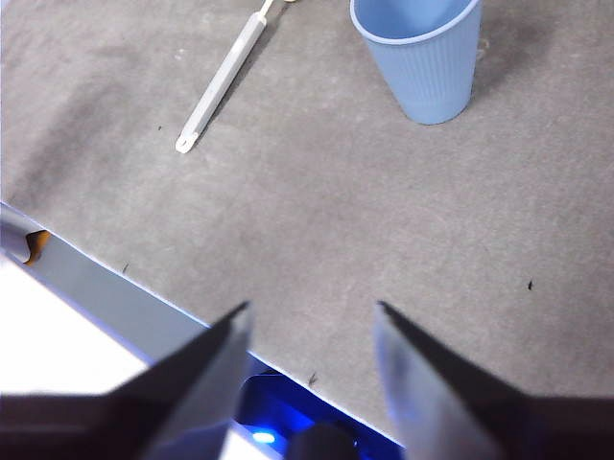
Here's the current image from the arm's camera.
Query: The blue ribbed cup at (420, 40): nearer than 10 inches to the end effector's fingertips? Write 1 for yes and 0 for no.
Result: 1
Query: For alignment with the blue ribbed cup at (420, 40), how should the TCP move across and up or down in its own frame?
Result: right 2.5 inches, up 3.3 inches
